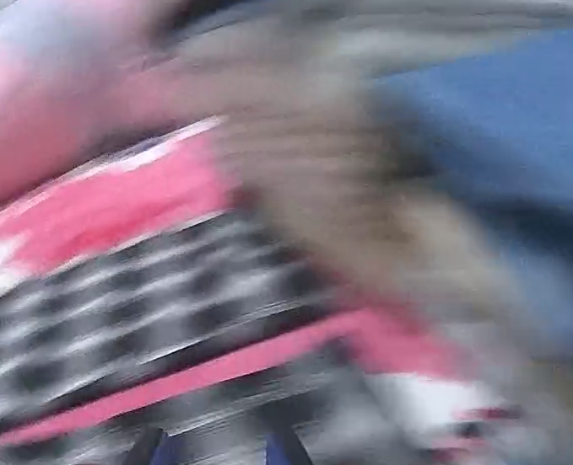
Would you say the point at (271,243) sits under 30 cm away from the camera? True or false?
false
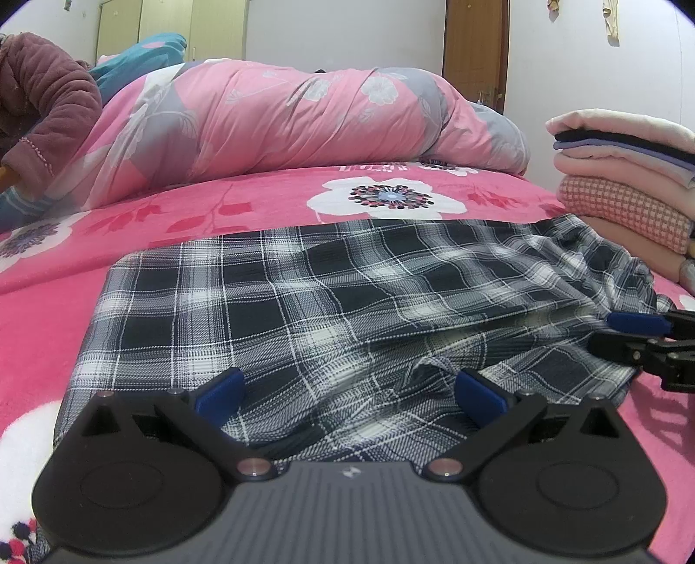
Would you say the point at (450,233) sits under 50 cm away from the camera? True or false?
true
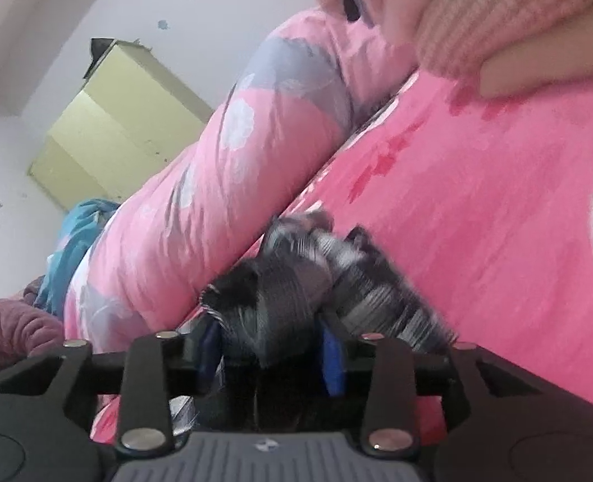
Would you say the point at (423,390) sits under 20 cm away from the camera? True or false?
true
